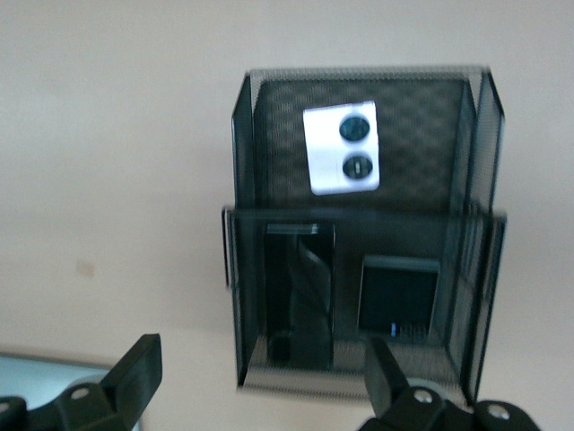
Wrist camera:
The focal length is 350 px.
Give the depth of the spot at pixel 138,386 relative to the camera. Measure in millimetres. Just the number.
127
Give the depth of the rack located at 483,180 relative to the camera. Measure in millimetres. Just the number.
332
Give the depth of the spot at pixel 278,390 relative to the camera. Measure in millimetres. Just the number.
371
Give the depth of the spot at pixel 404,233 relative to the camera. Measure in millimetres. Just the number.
458
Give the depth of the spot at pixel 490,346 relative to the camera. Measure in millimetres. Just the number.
487
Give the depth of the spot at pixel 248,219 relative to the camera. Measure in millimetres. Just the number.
343
